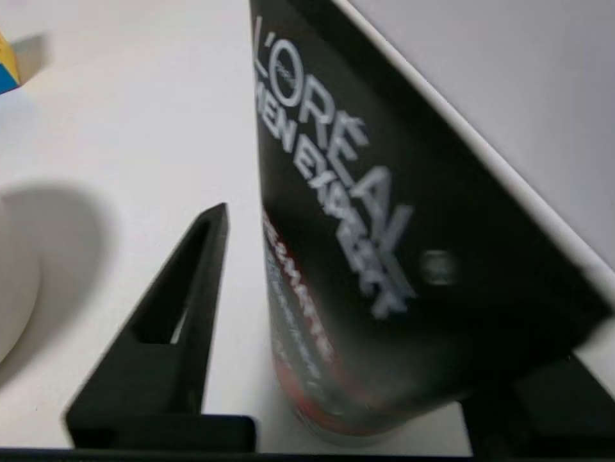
[request] Which is farther from the spot the photo was taken from, the spot at <135, 270> or the spot at <570, 113>? Return JSON.
[reply] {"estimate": "spot at <135, 270>"}
[request] Which has the larger depth value, the spot at <55, 27> or the spot at <43, 305>? Return JSON.
[reply] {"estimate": "spot at <55, 27>"}
[request] distance from camera to the spot at <526, 22> in m? Return JSON.
[reply] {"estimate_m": 0.171}
[request] Tell which is farther away: the spot at <237, 380> or the spot at <235, 45>. Return JSON.
[reply] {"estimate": "spot at <235, 45>"}
